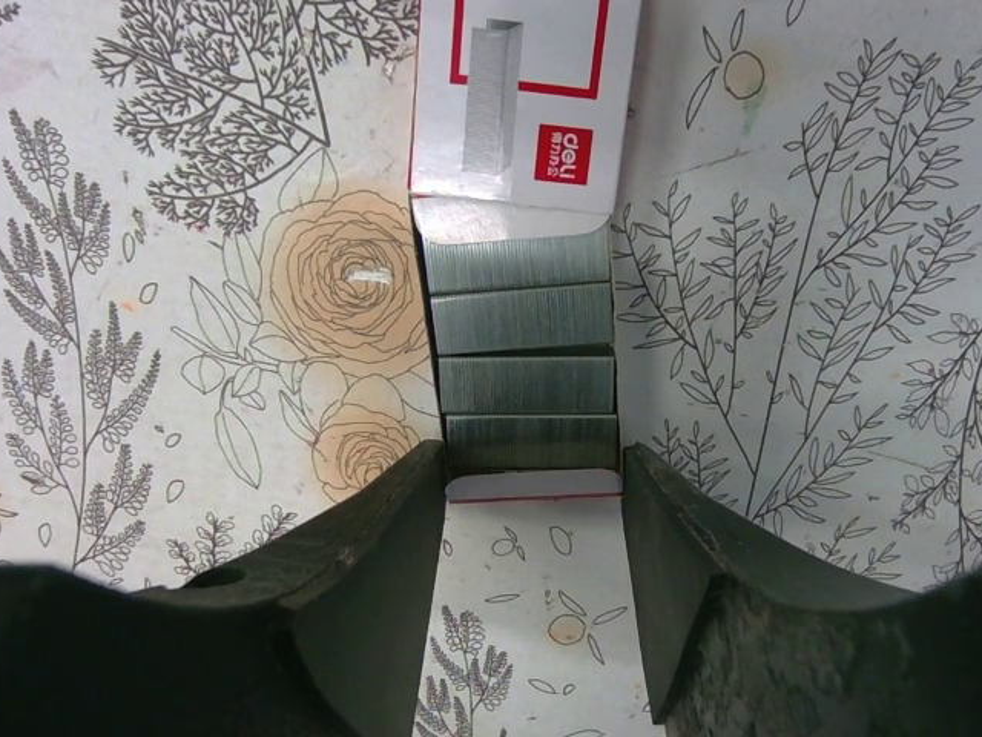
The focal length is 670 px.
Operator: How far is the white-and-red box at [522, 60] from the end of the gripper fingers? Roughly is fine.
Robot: 0.08 meters
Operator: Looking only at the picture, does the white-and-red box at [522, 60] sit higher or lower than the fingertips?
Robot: higher
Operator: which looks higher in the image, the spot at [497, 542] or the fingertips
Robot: the fingertips
